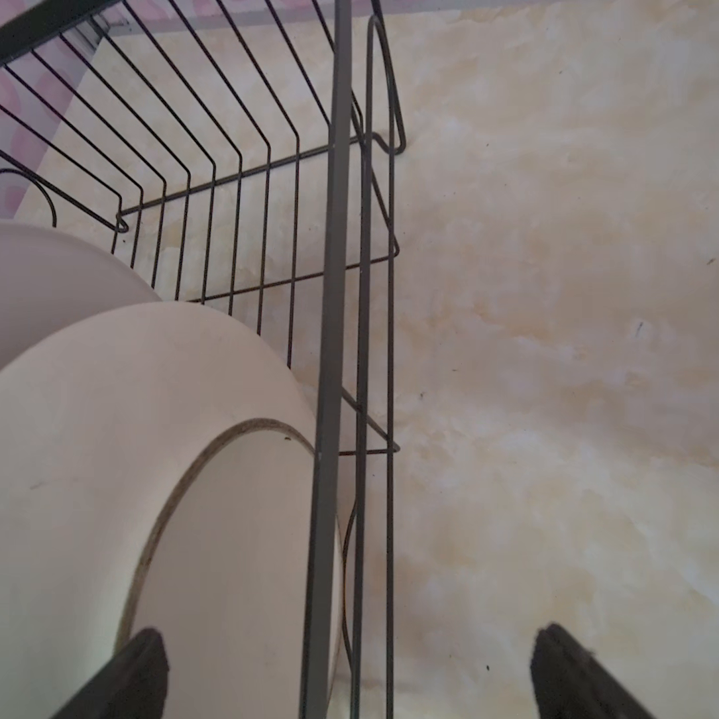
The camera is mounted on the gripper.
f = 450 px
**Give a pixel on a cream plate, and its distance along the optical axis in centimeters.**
(x=22, y=515), 10 cm

